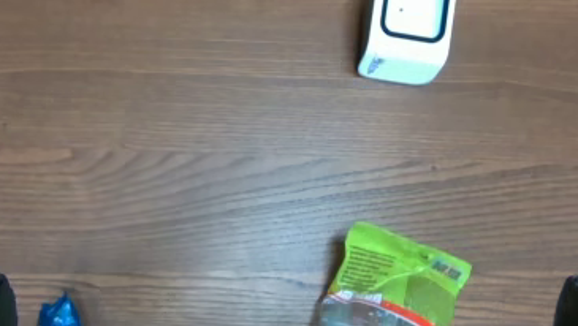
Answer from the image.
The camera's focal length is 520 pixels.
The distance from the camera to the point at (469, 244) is 564 mm.
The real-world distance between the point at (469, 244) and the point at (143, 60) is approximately 407 mm.
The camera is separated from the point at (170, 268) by 510 mm.
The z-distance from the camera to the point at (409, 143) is 583 mm.
